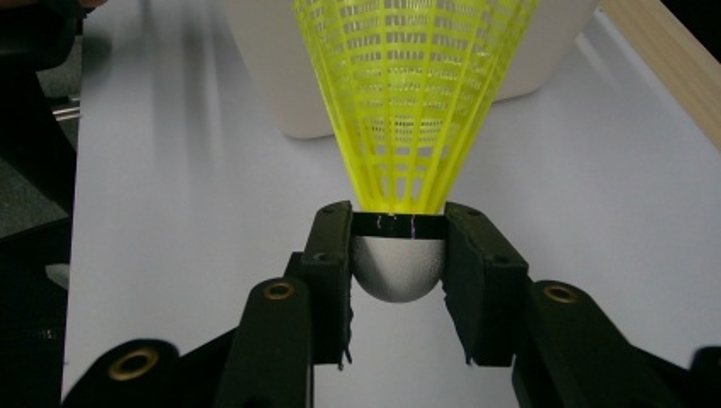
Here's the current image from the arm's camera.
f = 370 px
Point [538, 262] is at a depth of 25.9 centimeters.
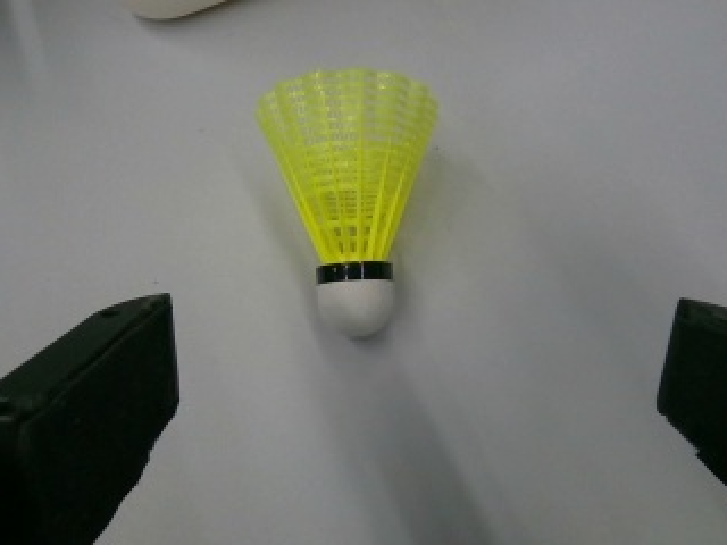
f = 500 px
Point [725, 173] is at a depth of 19.3 centimeters.
